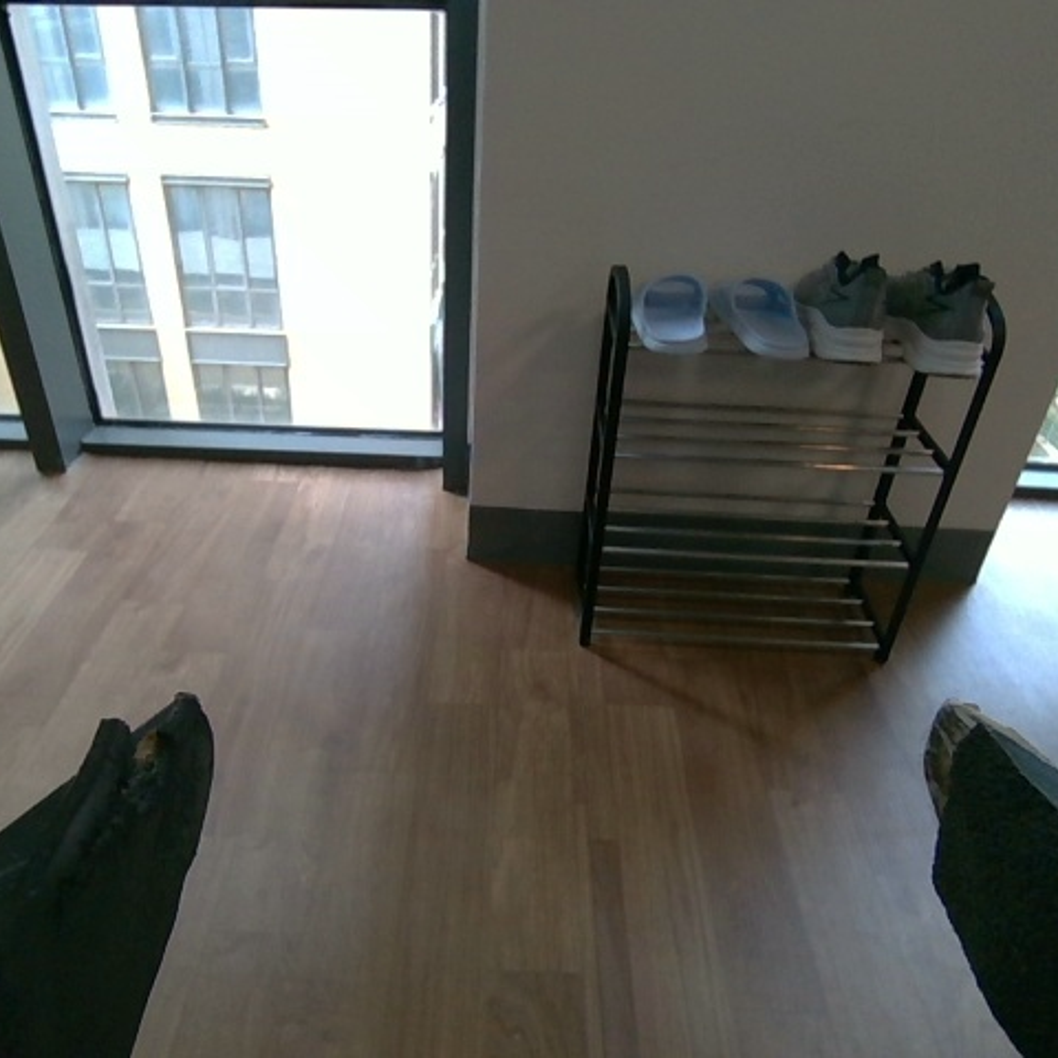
1. What's the grasp width for the sneaker at pixel 843,296? Tell me briefly.
0.110 metres
2. How far off is the pale blue rubber open-toe slide at pixel 754,307 from the sneaker at pixel 843,296? Tell me briefly.
approx 0.112 metres
